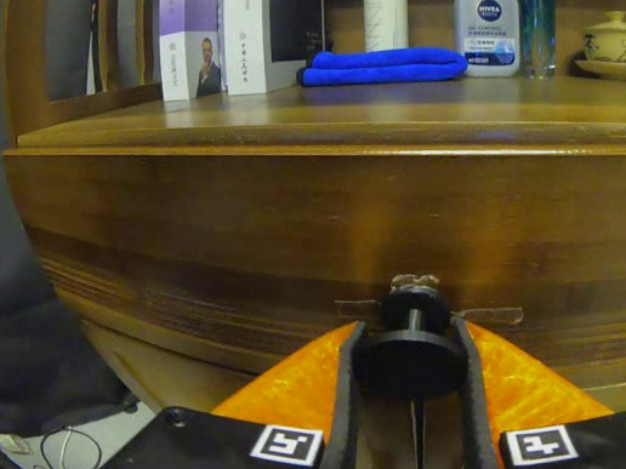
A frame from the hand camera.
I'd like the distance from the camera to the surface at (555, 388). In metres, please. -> The depth is 0.083 metres.
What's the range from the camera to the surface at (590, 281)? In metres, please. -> Roughly 0.126 metres.
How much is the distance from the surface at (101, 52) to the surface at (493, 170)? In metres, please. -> The distance is about 0.333 metres.
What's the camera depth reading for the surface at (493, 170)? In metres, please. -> The camera is 0.118 metres from the surface at (493, 170).
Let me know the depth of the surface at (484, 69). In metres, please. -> Approximately 0.302 metres.
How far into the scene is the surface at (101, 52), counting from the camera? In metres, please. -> Somewhere near 0.278 metres.
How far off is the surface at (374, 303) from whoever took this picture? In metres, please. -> It's 0.159 metres away.
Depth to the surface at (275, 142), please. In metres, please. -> That's 0.148 metres.
